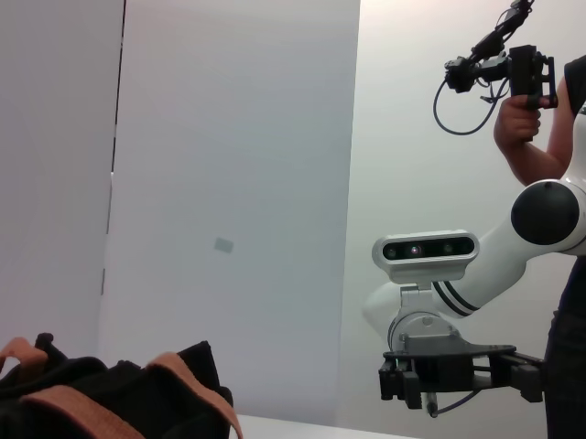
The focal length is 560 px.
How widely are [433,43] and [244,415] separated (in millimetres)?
1724

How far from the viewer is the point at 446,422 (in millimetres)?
2060

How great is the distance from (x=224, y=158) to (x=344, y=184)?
0.672ft

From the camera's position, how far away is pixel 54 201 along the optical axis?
0.81m

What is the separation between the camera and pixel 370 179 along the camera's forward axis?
223.0 cm

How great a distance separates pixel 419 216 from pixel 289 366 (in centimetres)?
144.6

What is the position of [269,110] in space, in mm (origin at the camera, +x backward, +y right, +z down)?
(-925, -29, -186)

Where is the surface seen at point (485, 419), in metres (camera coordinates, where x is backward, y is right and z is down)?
(-2.046, 0.722, 0.718)

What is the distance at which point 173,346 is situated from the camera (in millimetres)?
933

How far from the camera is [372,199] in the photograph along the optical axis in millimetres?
2232

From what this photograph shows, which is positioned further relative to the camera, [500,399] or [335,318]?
[500,399]

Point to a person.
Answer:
(519, 122)

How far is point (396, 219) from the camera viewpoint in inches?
87.85

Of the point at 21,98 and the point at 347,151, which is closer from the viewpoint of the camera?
the point at 21,98

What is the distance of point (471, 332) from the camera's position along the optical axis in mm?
2231

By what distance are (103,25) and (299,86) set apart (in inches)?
13.02

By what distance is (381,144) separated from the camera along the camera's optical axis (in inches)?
87.49
